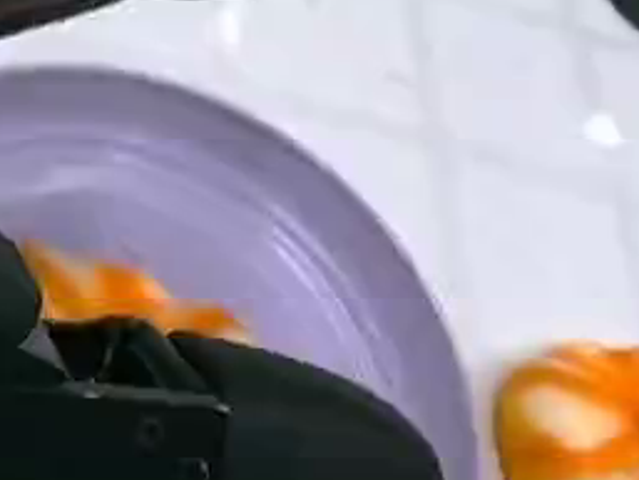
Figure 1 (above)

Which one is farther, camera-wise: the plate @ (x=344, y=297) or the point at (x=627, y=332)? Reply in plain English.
The point at (x=627, y=332).
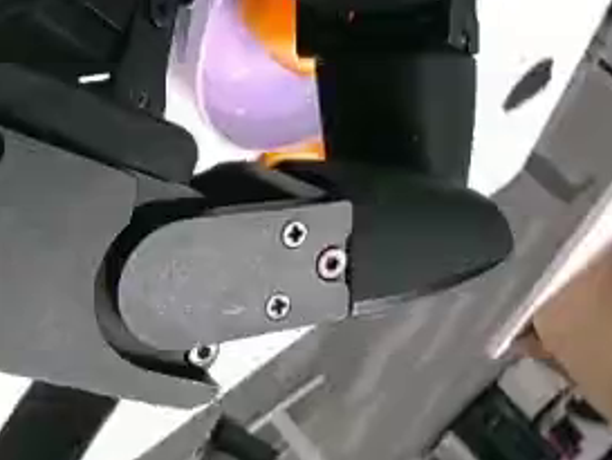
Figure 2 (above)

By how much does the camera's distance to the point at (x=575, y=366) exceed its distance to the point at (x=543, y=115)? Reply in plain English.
19.1 inches farther.
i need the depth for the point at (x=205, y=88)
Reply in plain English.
Roughly 14.3 inches.
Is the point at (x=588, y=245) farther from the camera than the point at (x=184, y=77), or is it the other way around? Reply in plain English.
Probably the point at (x=588, y=245).
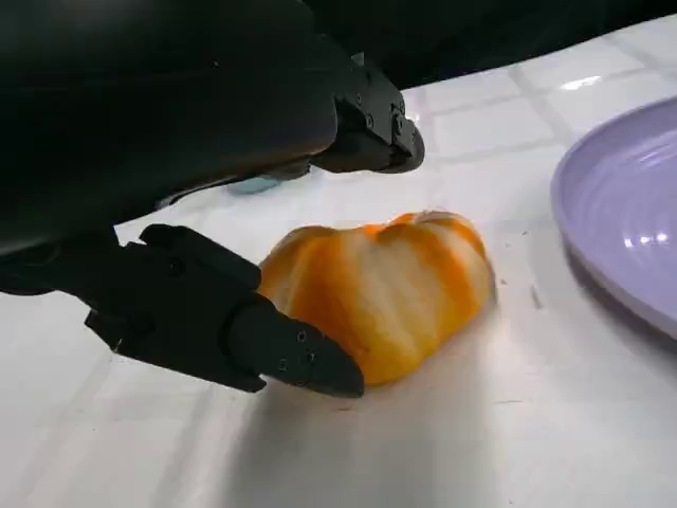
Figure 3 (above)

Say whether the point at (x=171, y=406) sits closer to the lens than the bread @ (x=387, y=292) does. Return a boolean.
False
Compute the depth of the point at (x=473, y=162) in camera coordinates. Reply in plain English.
11.3 inches, roughly.
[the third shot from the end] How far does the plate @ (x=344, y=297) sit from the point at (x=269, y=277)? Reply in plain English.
Best guess: 0.9 inches.
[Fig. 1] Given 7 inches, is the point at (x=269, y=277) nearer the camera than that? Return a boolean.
False
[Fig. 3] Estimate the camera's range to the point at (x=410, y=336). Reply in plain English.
Somewhere near 6.1 inches.
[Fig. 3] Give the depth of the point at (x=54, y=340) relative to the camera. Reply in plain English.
It's roughly 10.0 inches from the lens.
